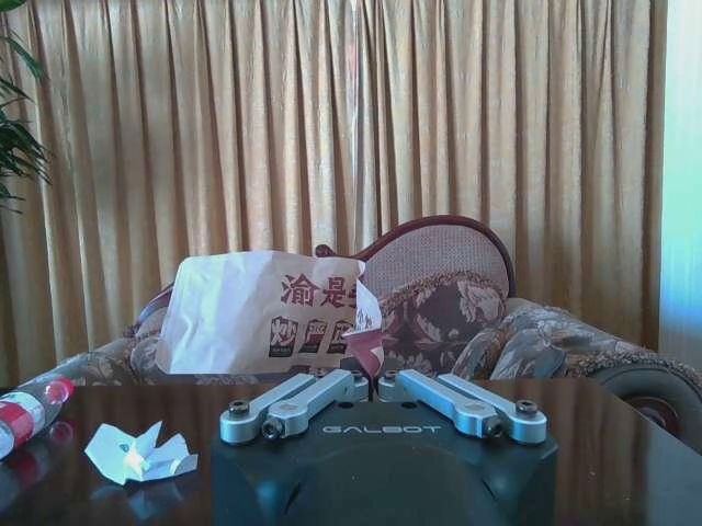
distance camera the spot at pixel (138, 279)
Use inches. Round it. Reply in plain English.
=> The distance from the camera to the spot at pixel (138, 279) is 98 in.
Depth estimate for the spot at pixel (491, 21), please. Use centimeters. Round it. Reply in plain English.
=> From the lens, the spot at pixel (491, 21) is about 230 cm away.
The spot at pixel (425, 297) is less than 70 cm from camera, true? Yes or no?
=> no
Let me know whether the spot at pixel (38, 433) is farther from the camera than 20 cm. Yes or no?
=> yes
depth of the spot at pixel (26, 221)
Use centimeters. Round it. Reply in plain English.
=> The spot at pixel (26, 221) has a depth from the camera of 242 cm.
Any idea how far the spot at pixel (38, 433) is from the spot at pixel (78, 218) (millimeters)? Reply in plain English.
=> Taking depth into account, the spot at pixel (38, 433) and the spot at pixel (78, 218) are 2240 mm apart.
